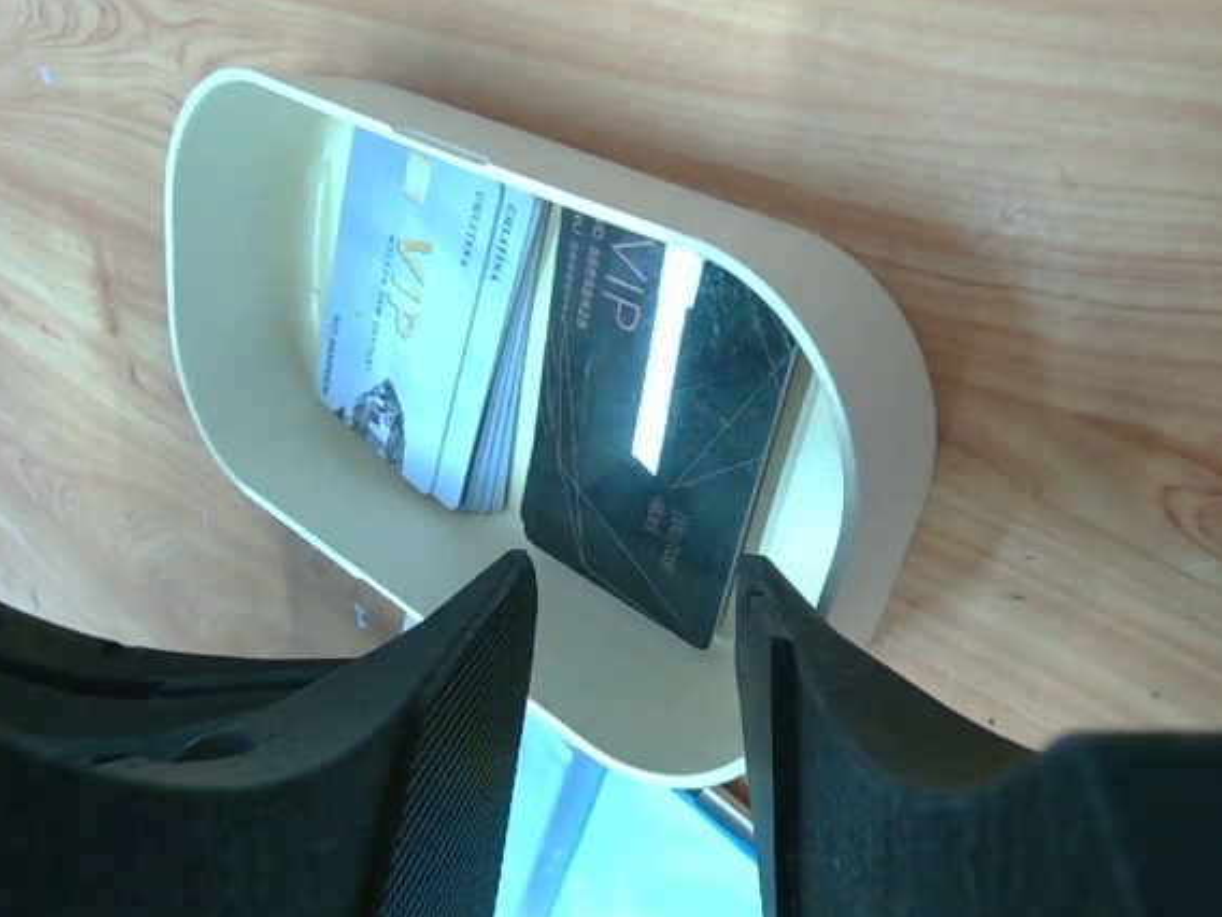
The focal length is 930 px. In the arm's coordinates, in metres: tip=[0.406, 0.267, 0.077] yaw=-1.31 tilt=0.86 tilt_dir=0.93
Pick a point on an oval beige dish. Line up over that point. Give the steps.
Oval beige dish: at (889, 373)
Where the gripper would land: (776, 510)
Gap right in the image ≈ 0.028 m
Gap up in the image ≈ 0.031 m
Image right, in the arm's axes = (cos(yaw), sin(yaw)) = (cos(-1.31), sin(-1.31)) = (0.258, -0.966)
Image up, in the arm's axes = (-sin(yaw), cos(yaw)) = (0.966, 0.258)
Move = gap right × image right + gap up × image up = 0.028 × (0.258, -0.966) + 0.031 × (0.966, 0.258) = (0.037, -0.019) m
Target = tip + move = (0.406, 0.267) + (0.037, -0.019) = (0.443, 0.248) m
Distance to move = √(0.037² + (-0.019)²) = 0.042 m
Lined up before the move (within 0.02 m)? 0.042 ≥ 0.02, so no
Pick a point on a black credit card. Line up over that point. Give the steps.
Black credit card: at (663, 448)
Where the gripper would land: (776, 510)
Gap right in the image ≈ -0.026 m
Gap up in the image ≈ 0.010 m
Image right, in the arm's axes = (cos(yaw), sin(yaw)) = (cos(-1.31), sin(-1.31)) = (0.258, -0.966)
Image up, in the arm's axes = (-sin(yaw), cos(yaw)) = (0.966, 0.258)
Move = gap right × image right + gap up × image up = -0.026 × (0.258, -0.966) + 0.010 × (0.966, 0.258) = (0.003, 0.028) m
Target = tip + move = (0.406, 0.267) + (0.003, 0.028) = (0.409, 0.295) m
Distance to move = √(0.003² + 0.028²) = 0.028 m
Lined up before the move (within 0.02 m)? 0.028 ≥ 0.02, so no
